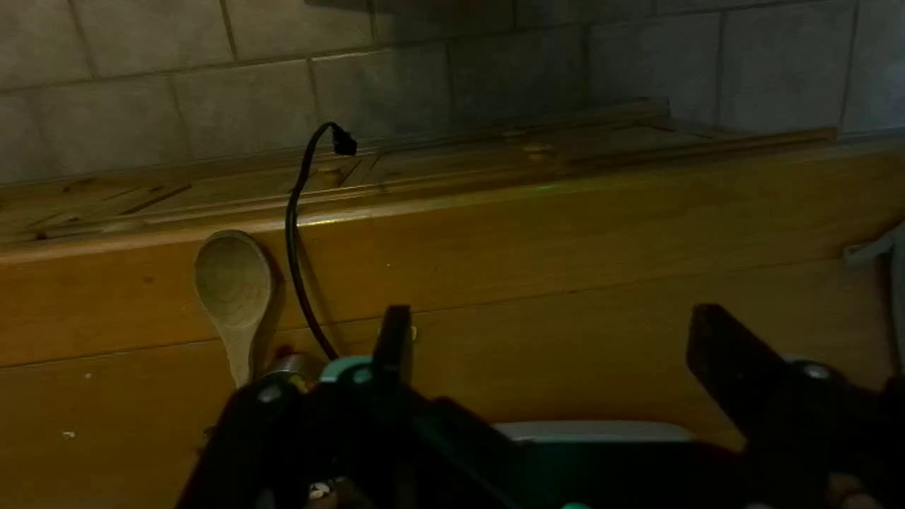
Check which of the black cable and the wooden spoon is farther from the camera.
the black cable

